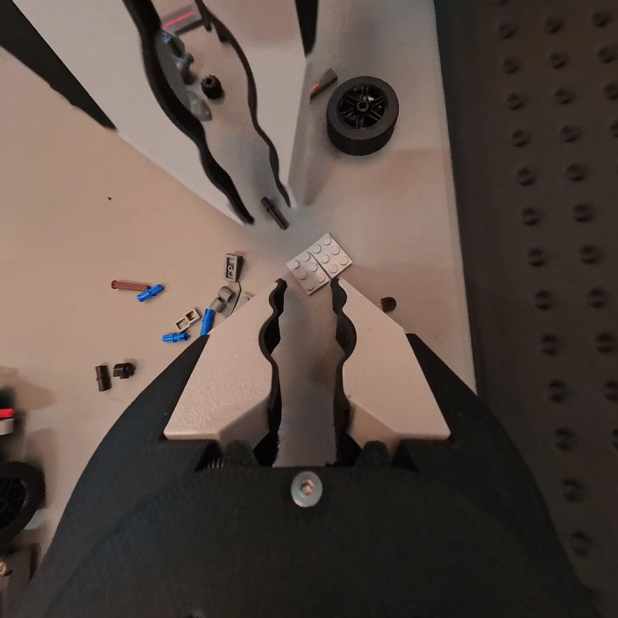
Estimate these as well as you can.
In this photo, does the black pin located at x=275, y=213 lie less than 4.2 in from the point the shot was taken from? no
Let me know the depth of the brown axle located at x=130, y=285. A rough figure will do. It's about 7 in away.
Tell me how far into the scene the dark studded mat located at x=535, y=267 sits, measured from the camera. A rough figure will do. The dark studded mat located at x=535, y=267 sits about 5 in away.
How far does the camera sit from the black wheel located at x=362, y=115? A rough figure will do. 6 in.
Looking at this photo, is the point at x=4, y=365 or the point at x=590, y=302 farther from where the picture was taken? The point at x=4, y=365 sits farther back.
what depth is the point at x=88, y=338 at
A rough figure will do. Somewhere near 7 in.
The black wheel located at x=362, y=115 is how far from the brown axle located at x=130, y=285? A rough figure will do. Roughly 7 in in a straight line.
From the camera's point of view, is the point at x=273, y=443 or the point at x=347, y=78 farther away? The point at x=347, y=78 lies farther out.
